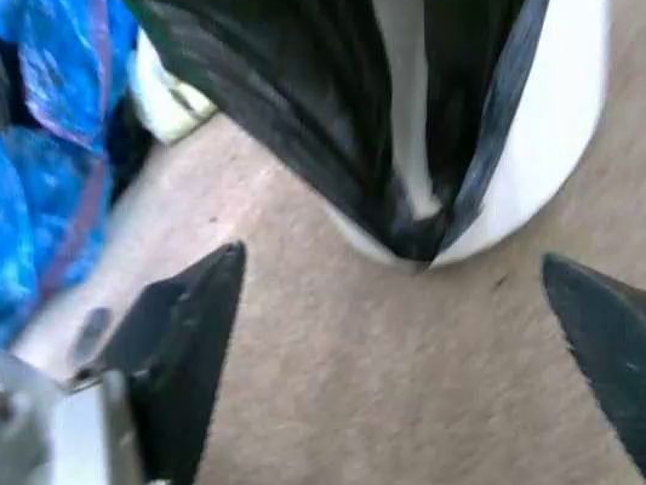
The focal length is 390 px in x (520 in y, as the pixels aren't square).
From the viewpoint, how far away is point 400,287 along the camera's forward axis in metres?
0.261

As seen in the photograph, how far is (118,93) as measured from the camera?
0.646m

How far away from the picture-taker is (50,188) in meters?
0.624

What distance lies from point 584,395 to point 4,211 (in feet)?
2.362

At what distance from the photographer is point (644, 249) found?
17.4 centimetres

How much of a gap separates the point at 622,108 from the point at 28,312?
2.486 ft

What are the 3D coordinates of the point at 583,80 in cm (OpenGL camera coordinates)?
(15.1, 7.1, -22.1)

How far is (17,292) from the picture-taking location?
1.972 feet

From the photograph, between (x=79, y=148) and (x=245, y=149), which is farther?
(x=79, y=148)

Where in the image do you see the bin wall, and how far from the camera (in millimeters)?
[552,133], 219 millimeters

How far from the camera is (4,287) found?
59.5 cm

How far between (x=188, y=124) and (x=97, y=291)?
0.238 meters

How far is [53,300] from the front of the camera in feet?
2.104

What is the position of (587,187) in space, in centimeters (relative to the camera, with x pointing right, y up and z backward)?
(14.4, 2.3, -20.6)

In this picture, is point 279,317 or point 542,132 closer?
point 542,132

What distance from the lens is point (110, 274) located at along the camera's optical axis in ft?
1.899

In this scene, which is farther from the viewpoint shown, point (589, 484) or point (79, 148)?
point (79, 148)

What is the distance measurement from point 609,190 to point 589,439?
100 millimetres

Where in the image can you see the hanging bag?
(285, 97)
